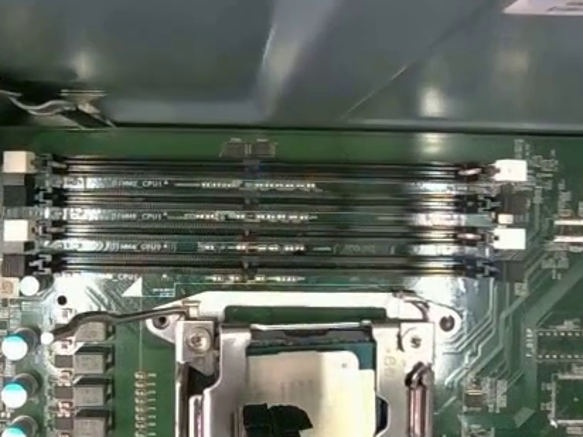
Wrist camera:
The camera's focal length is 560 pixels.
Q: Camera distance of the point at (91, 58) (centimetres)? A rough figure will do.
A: Somewhere near 12 cm.
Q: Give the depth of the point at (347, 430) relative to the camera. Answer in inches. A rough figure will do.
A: Its depth is about 7 in.
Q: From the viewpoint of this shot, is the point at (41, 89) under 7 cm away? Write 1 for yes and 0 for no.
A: 0
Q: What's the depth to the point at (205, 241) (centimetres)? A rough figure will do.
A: I'd estimate 18 cm.
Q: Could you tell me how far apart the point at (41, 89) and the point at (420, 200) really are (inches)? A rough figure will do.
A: About 5 in, straight-line.
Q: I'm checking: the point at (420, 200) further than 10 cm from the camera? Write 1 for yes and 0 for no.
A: 1
